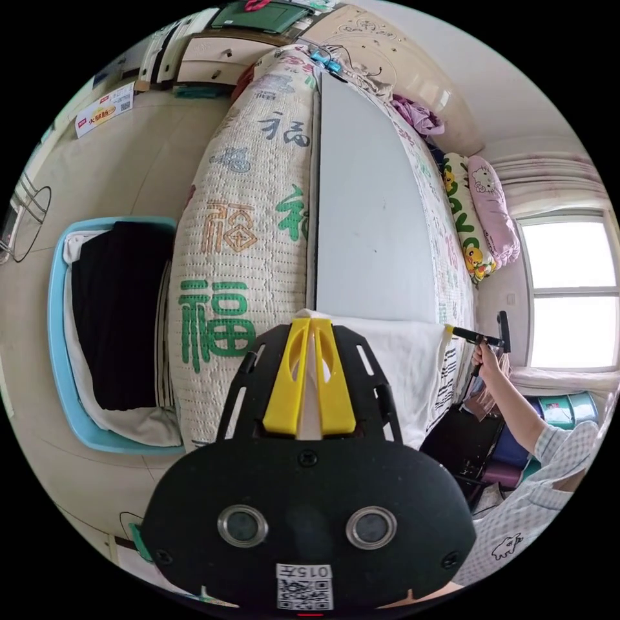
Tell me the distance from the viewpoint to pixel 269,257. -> 7.9 inches from the camera.
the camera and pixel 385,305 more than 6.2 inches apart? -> Yes.
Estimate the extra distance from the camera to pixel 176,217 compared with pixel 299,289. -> Looks like 1.8 inches.
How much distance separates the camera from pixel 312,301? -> Roughly 8.6 inches from the viewpoint.
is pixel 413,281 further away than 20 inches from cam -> No.
